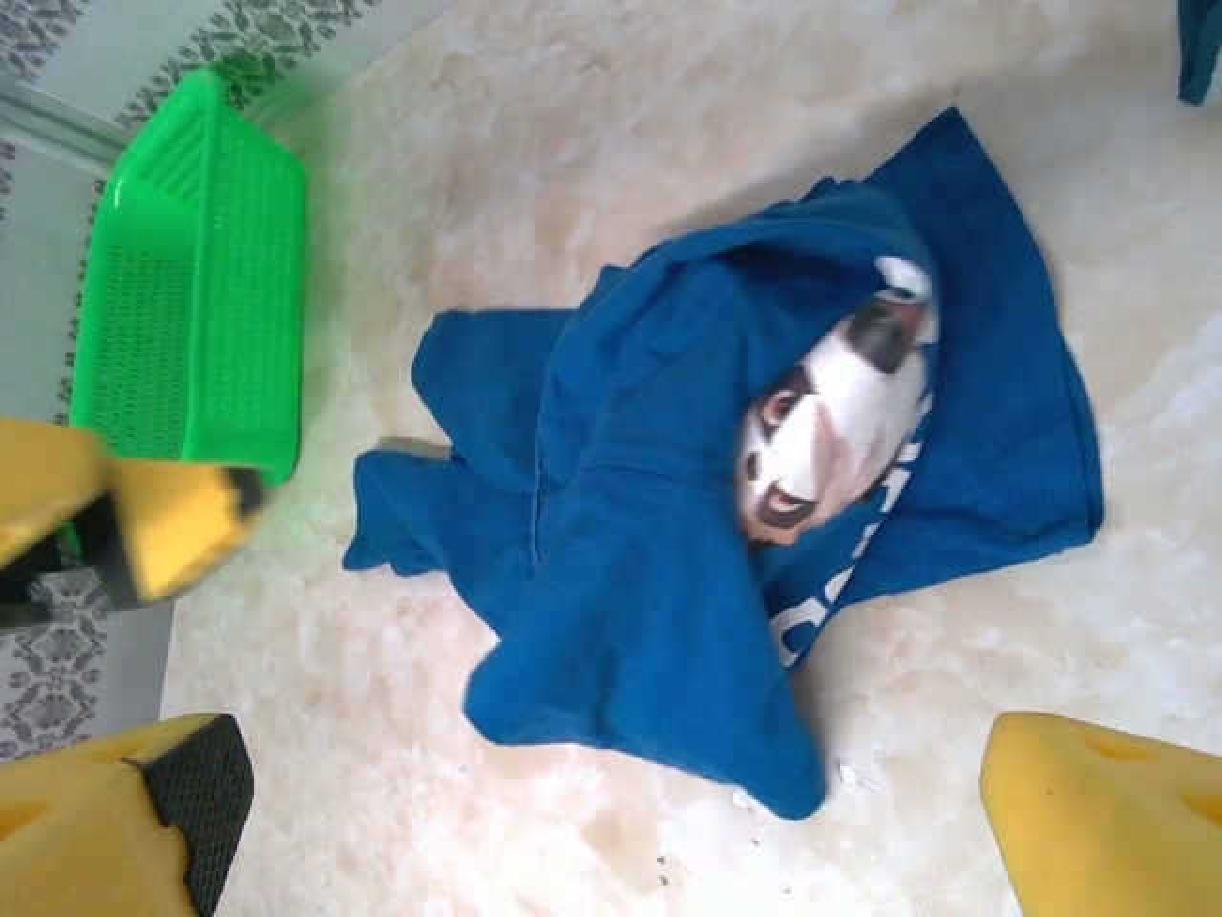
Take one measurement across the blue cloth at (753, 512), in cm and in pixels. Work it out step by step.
True size: about 29.0 cm
Edge pixels: (486, 620), (1079, 381)
Apparent size = sqrt((1079 - 486)^2 + (620 - 381)^2) = 639 px
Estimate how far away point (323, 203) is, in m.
0.638
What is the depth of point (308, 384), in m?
0.606
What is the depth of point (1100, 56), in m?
0.269
